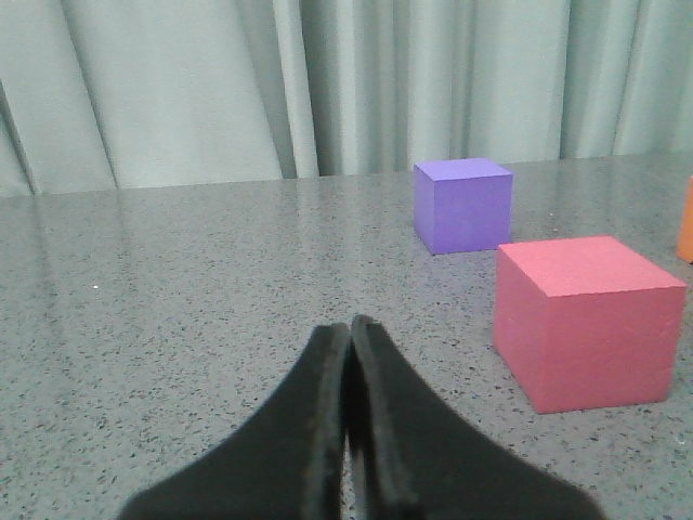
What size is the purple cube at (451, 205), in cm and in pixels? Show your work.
True size ≈ 7.8 cm
Endpoints: (415, 205), (510, 205)
Size in pixels = 510 - 415 = 95 px
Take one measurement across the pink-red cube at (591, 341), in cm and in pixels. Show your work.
True size ≈ 8.2 cm
Endpoints: (583, 237), (597, 407)
Size in pixels = √((597 - 583)² + (407 - 237)²) = 171 px
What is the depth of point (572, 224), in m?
0.457
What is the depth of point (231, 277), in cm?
38.9
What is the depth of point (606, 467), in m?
0.208
